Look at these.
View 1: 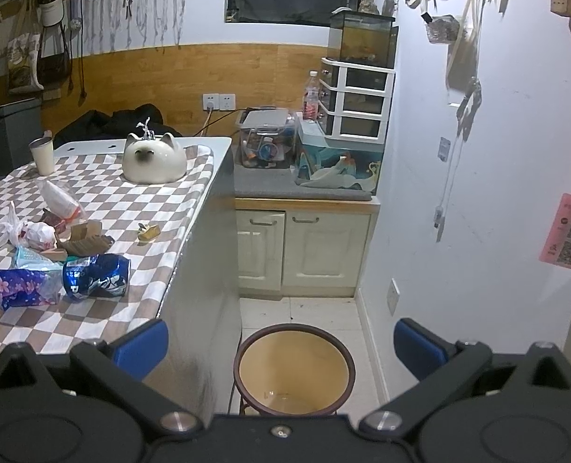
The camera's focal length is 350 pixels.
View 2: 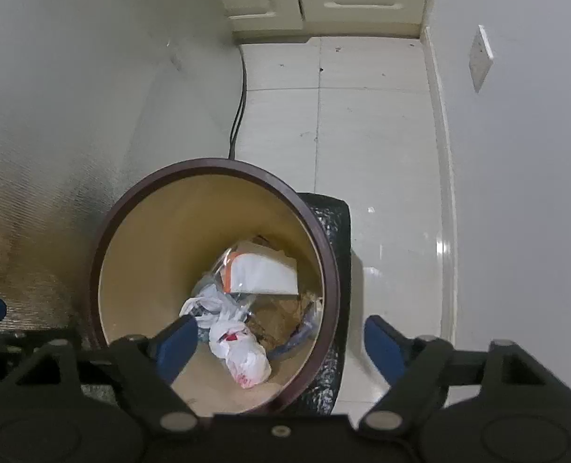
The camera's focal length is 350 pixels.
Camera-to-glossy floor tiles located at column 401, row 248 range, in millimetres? 758
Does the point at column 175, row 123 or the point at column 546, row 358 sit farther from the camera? point at column 175, row 123
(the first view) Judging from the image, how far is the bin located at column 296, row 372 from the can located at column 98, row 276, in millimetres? 559
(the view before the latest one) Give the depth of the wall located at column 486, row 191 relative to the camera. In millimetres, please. 608
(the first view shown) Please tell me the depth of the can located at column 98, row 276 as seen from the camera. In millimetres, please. 423
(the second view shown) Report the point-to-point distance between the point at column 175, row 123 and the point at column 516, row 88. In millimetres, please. 566
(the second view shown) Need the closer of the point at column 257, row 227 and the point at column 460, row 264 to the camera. point at column 257, row 227
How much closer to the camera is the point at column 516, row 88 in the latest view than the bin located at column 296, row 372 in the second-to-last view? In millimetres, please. 439
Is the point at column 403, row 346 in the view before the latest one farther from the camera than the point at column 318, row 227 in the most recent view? No
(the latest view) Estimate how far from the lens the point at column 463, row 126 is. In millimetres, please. 617
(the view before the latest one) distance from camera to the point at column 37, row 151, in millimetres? 813
